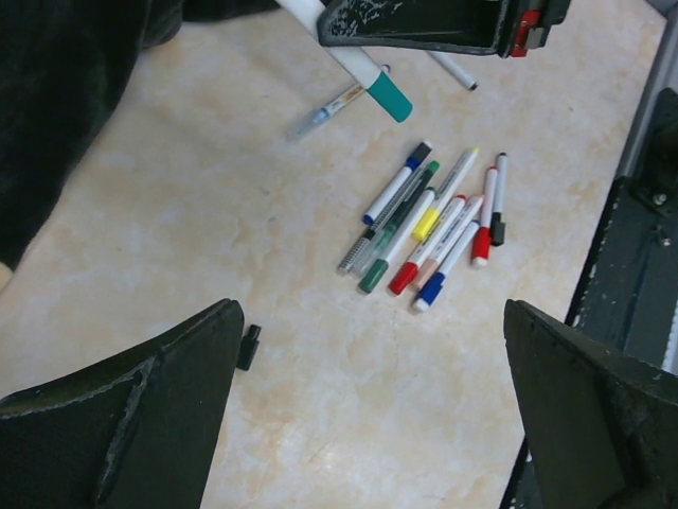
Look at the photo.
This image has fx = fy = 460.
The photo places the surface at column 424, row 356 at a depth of 15 inches.
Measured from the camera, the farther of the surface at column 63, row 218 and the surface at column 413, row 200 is the surface at column 413, row 200.
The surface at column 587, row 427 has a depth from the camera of 3 inches.
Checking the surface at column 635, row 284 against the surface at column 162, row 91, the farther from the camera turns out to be the surface at column 635, row 284.
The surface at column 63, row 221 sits 13 inches from the camera.
